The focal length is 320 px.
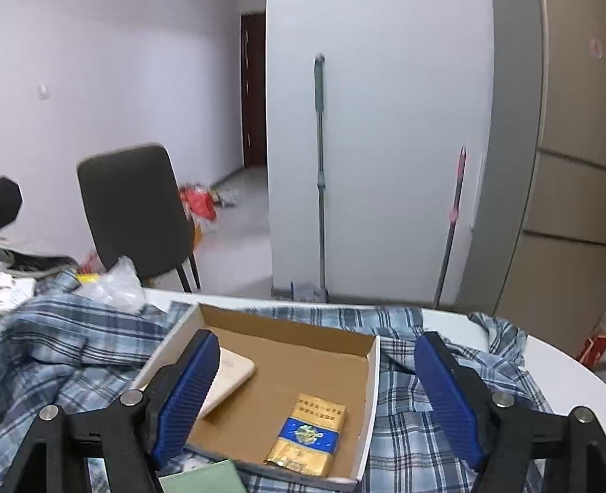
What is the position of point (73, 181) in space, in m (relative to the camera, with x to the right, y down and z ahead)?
(-1.425, -0.408, 1.545)

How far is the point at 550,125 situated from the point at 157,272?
143.7cm

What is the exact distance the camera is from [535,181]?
0.704 metres

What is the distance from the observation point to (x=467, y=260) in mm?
1330

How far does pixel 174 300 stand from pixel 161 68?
2.519 metres

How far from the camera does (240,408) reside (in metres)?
0.307

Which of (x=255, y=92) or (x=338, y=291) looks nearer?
(x=338, y=291)

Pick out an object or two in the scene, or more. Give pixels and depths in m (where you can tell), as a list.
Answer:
- mop (321, 170): 1.304 m
- fridge (587, 124)
- dark chair (136, 211): 0.996 m
- cream phone case (231, 381): 0.314 m
- pink-handled broom (451, 227): 0.976 m
- blue plaid shirt (60, 355): 0.301 m

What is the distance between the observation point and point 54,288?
41.9 cm

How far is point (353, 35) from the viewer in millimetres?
1047

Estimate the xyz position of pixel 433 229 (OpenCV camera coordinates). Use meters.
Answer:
(0.584, -0.076, 1.330)

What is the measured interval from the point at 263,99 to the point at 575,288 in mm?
3852

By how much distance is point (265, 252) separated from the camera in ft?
7.175

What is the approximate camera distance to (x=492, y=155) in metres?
1.051

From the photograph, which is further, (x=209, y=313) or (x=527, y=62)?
(x=527, y=62)

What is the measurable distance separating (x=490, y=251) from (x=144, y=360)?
116.0 centimetres

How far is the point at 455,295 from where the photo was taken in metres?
1.459

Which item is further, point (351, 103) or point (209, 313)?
point (351, 103)
